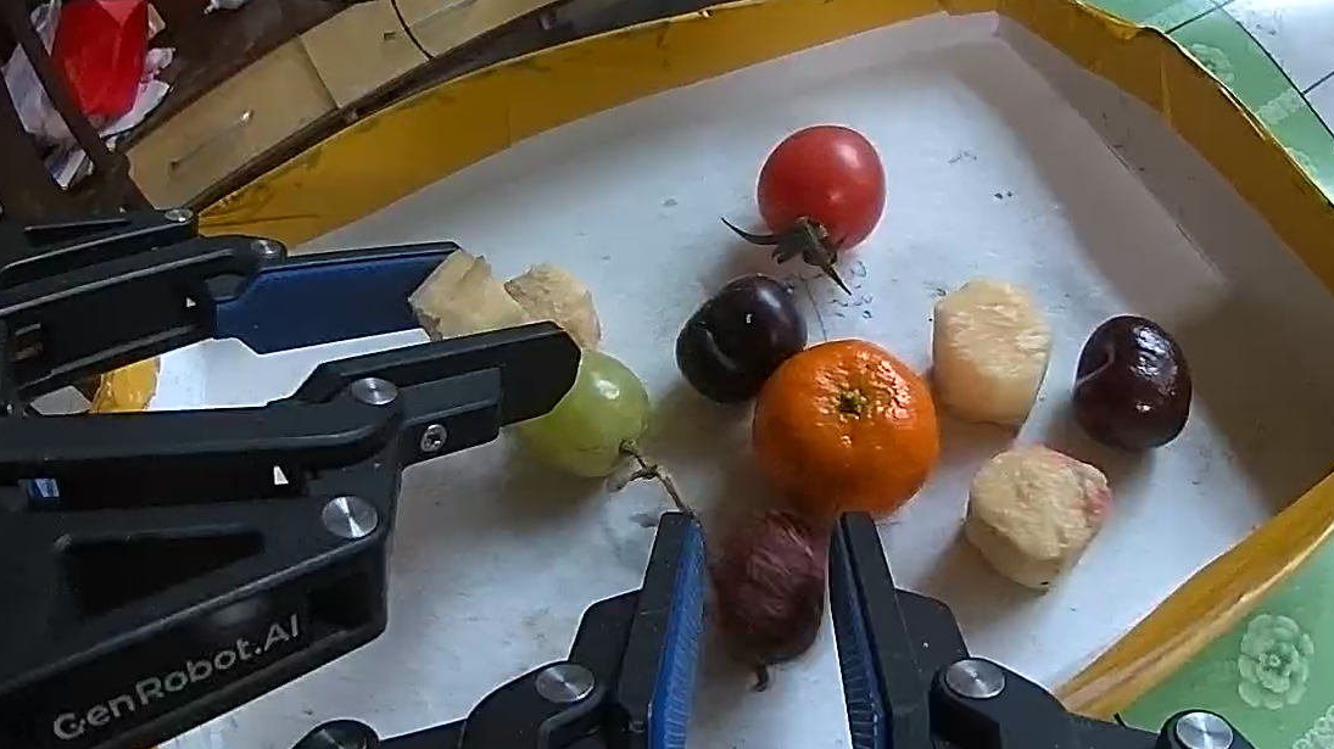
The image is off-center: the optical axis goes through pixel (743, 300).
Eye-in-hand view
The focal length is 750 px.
> how far is the grape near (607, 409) from the camera along each axis (x right, y down, z forward)? give three numbers in mm.
(-29, 12, 150)
